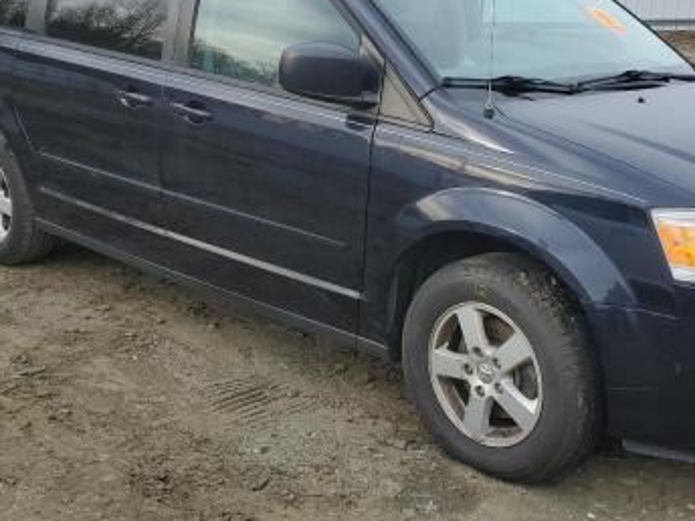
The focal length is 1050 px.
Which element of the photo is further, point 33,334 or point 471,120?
point 33,334

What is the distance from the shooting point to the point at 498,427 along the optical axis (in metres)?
3.54

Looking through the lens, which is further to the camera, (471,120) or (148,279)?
(148,279)

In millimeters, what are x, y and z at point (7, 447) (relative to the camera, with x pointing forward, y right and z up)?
(3826, -1198, -656)

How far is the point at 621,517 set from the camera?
3353 millimetres

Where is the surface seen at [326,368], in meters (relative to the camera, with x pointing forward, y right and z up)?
(4.48, -0.09, -0.45)

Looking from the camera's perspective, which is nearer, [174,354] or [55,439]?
[55,439]

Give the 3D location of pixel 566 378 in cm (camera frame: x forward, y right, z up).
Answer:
(322, 67, -36)

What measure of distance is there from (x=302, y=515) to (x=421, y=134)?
1300 mm

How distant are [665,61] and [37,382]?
2930mm

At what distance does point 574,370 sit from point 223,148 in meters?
1.70

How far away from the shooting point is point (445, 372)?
3578mm

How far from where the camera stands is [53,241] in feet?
18.7

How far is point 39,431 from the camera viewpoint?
3.96 m

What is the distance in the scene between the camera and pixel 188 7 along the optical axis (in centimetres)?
437

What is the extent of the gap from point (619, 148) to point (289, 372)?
1.80m

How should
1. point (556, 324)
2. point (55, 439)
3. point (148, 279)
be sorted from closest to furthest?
point (556, 324)
point (55, 439)
point (148, 279)

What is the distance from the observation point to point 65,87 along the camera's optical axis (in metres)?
4.91

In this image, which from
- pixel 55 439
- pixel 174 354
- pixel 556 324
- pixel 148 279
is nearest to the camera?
pixel 556 324

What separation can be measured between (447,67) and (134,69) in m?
1.53

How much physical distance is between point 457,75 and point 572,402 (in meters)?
1.22

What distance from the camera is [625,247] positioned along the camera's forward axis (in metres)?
3.10

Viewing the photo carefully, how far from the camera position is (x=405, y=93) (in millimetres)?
3621
